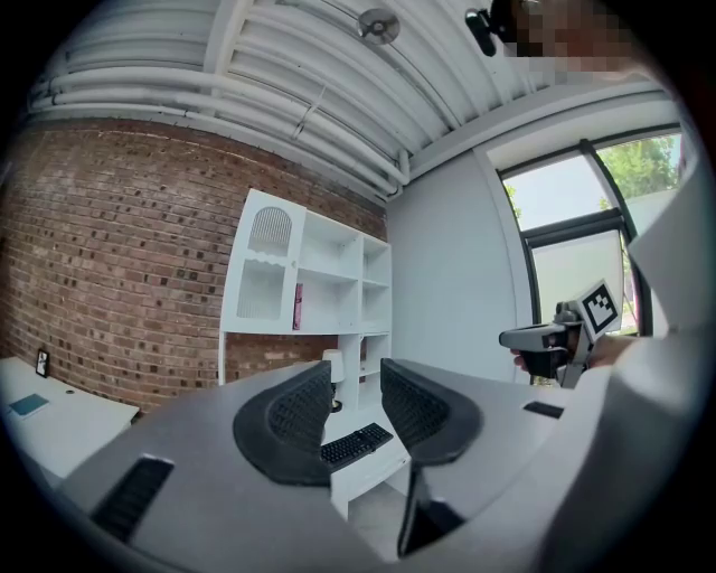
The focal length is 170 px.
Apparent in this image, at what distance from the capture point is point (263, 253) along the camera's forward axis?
68.2 cm

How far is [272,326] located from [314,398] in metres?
0.679

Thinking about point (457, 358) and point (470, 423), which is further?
point (457, 358)

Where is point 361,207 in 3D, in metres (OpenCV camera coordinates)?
(0.045, -0.746, 1.586)

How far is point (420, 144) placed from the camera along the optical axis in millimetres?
1319

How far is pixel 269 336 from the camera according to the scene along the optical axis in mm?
922

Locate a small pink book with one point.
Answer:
(297, 307)

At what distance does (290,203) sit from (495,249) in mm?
1289

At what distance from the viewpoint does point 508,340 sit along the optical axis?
21.1 centimetres

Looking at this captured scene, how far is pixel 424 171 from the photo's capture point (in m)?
1.395

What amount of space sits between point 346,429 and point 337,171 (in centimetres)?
178.9

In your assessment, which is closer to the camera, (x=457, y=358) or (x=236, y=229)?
(x=236, y=229)

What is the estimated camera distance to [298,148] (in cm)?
103.0

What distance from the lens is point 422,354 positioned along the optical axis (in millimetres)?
1235

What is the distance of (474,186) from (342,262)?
120.8 centimetres

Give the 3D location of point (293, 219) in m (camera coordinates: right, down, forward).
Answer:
(-0.320, -0.317, 0.790)

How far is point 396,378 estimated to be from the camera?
9.5 cm

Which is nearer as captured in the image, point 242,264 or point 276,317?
point 242,264
